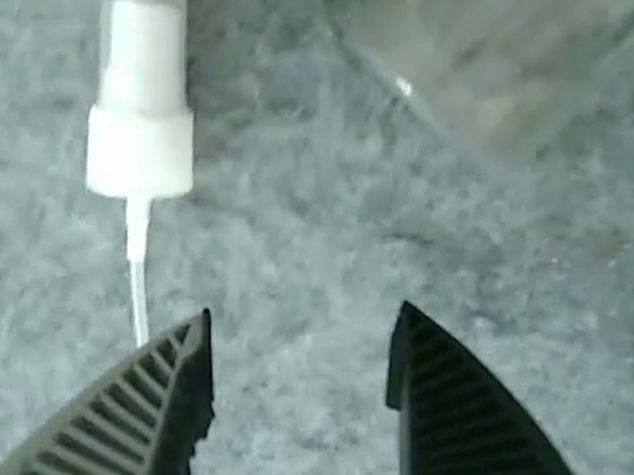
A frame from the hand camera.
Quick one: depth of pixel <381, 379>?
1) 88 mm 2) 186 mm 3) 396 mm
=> 2)
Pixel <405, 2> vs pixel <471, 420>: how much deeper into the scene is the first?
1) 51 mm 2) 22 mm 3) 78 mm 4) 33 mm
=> 1)
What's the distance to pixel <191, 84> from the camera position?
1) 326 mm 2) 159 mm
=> 2)
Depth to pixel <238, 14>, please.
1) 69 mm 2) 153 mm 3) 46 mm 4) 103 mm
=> 2)
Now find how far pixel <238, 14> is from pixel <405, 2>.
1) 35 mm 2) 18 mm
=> 1)
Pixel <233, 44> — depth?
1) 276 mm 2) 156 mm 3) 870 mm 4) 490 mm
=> 2)
